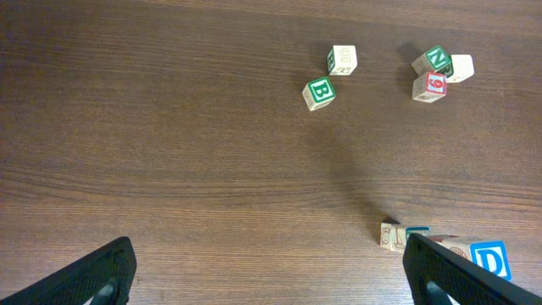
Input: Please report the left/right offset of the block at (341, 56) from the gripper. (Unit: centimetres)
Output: right by 9.2 centimetres
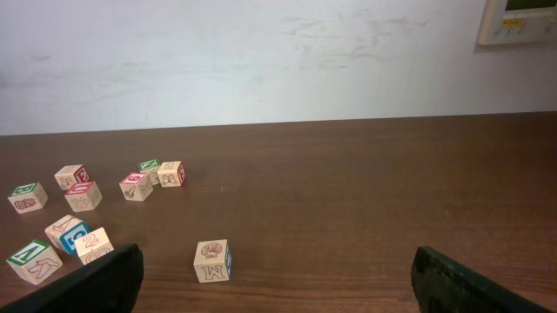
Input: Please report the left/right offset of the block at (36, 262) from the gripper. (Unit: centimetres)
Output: left by 25.4 centimetres
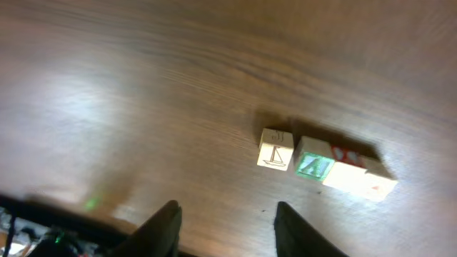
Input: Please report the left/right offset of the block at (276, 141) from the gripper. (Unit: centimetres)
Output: right by 4.8 centimetres
